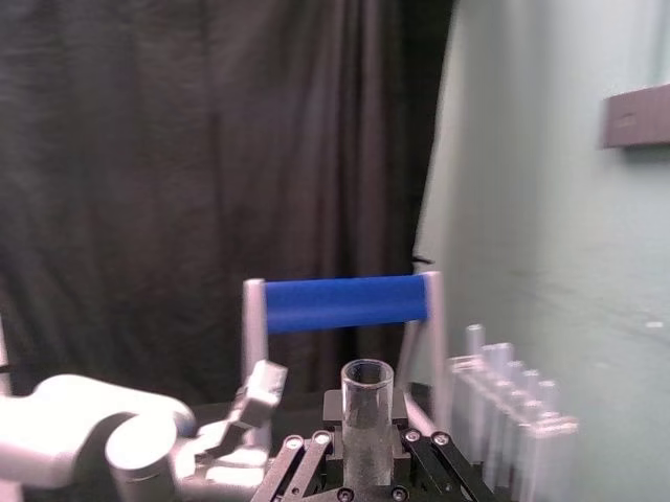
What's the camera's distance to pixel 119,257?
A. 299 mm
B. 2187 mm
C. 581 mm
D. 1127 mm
D
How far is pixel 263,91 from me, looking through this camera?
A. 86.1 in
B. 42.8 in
B
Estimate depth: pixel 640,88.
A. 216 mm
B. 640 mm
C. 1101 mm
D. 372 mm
B
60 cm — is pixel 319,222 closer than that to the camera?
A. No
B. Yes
A
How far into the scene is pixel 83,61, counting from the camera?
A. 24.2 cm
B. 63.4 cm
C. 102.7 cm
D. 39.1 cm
C
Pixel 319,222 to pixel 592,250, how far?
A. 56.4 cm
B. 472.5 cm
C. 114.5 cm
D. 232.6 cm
A
